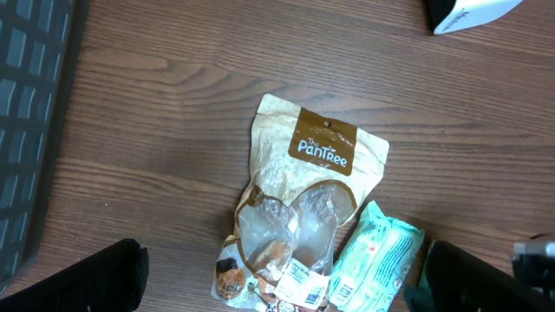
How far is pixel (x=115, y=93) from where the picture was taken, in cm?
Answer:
Approximately 30.0 centimeters.
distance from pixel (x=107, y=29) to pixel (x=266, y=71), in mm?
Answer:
About 176 millimeters.
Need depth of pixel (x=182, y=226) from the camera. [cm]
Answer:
30.9 centimeters or so.
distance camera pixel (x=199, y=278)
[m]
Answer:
It's 0.311 meters away.
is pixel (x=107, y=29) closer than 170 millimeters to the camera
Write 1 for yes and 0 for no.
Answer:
0
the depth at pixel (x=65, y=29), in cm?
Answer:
25.2 centimeters.
